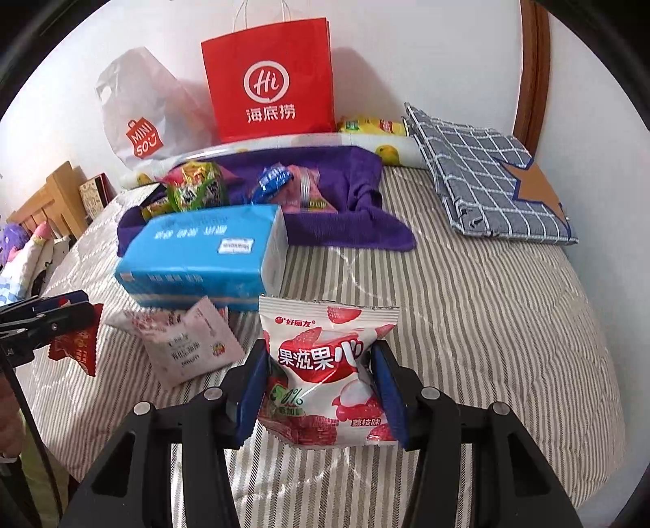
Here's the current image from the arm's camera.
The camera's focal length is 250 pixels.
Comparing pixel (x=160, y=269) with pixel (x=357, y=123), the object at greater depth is pixel (x=357, y=123).
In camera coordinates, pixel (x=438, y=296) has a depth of 21 cm.
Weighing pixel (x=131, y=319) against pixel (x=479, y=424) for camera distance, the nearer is pixel (x=479, y=424).
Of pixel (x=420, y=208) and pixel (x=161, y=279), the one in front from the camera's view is pixel (x=161, y=279).
